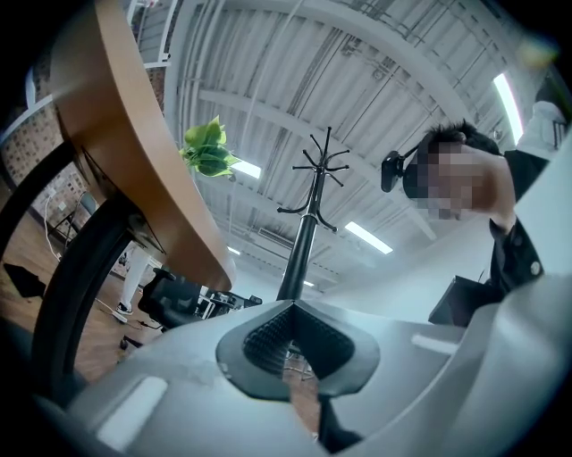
The distance between the camera and the pole at pixel (298, 259) comes out to 0.3 metres.
Of pixel (278, 148) and pixel (353, 281), the shallower in depth is pixel (278, 148).
Measured in 3D, the distance from pixel (353, 281) to the pole at pixel (298, 259) is 4.5 metres.
Measured from the camera, the farther of pixel (362, 231) and pixel (231, 220) is pixel (231, 220).
